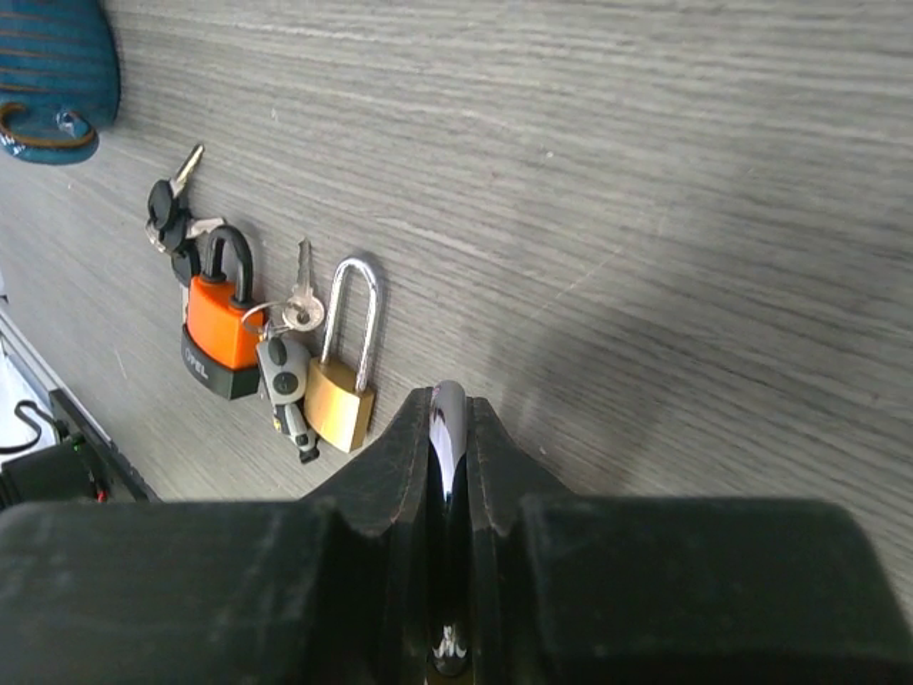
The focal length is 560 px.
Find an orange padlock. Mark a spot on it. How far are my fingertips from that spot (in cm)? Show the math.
Where the fingertips would meet: pixel (448, 409), depth ~ 14.9 cm
Orange padlock: pixel (217, 346), depth ~ 24.0 cm
Ahead = object depth - fingertip depth = 24.0 - 14.9 = 9.1 cm
Right of the fingertips ~ -10.1 cm
Down from the fingertips ~ -1.6 cm
Distance = sqrt(ahead**2 + right**2 + down**2) = sqrt(9.1**2 + (-10.1)**2 + (-1.6)**2) = 13.7 cm
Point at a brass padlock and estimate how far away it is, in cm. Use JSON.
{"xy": [340, 398], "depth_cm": 20.4}
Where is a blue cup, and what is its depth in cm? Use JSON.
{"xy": [59, 53], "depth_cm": 25.4}
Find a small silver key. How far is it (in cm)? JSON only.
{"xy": [303, 314], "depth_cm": 21.6}
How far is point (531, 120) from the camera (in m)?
0.138
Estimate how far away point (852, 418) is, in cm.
10.9
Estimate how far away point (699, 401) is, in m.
0.128
